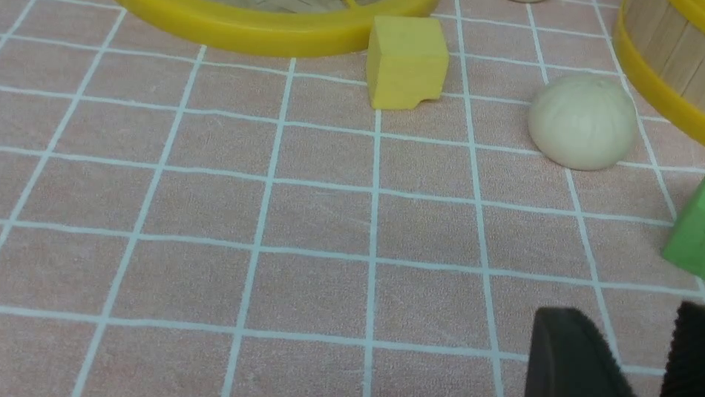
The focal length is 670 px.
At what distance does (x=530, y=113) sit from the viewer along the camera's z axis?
1.122 ft

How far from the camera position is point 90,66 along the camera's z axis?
0.35 m

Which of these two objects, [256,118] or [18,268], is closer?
[18,268]

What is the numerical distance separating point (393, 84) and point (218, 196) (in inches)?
4.25

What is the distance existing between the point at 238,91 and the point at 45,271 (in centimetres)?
13.5

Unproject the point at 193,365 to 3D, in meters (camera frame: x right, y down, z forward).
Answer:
(-0.056, 0.059, 0.240)

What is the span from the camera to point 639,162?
1.139ft

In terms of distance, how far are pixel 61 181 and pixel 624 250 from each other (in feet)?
0.82

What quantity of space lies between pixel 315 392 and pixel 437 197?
4.52 inches

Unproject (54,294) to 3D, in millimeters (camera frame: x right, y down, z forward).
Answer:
(-110, 35, 253)

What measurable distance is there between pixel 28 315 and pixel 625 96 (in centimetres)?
28.4

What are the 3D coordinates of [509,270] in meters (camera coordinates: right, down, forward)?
(0.068, 0.031, 0.287)

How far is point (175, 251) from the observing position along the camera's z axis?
274mm

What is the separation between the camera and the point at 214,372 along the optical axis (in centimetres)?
23.9

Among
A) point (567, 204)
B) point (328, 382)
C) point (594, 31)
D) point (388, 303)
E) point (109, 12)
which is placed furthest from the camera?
point (594, 31)

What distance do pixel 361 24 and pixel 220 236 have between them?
158mm

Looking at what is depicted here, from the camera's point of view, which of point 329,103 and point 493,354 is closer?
point 493,354

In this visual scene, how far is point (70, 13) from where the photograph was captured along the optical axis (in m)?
0.38

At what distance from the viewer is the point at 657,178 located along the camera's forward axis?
340 millimetres

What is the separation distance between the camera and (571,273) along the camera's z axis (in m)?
0.29

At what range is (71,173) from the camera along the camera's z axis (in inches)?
11.64

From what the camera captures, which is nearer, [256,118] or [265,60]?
[256,118]

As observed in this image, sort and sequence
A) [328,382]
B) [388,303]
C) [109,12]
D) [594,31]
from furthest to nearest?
1. [594,31]
2. [109,12]
3. [388,303]
4. [328,382]
